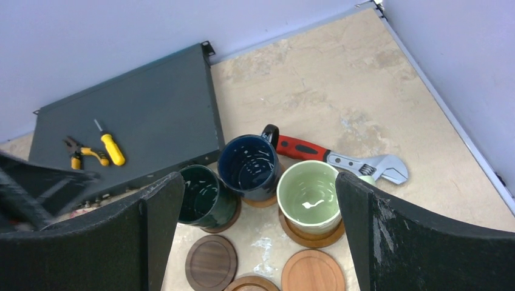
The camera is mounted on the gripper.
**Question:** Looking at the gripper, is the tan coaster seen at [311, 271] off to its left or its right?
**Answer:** Right.

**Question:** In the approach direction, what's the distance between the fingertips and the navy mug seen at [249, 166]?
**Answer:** 18.1 cm.

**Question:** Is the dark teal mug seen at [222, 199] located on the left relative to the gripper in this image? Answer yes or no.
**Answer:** Yes.

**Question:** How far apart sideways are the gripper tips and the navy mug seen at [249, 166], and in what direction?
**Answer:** Left: 2.1 cm.

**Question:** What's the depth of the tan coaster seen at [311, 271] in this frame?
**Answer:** 37.9 cm.

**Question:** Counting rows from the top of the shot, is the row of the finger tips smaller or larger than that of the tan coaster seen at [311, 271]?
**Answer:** Smaller.

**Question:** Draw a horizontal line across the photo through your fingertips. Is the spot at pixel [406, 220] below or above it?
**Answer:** Below.

